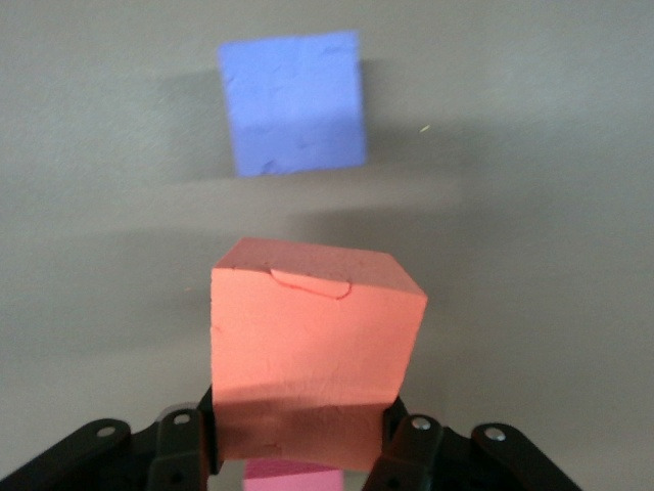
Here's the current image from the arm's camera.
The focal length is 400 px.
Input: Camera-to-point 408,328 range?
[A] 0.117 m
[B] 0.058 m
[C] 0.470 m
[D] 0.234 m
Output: [A]
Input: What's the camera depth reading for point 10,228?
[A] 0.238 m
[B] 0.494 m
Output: [A]
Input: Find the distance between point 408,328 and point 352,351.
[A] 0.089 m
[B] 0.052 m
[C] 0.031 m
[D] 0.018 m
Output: [D]
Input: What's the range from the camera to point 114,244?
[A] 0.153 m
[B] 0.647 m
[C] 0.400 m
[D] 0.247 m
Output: [D]
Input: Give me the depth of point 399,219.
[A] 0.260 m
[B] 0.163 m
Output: [A]
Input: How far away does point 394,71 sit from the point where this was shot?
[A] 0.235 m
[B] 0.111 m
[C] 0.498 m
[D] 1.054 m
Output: [A]
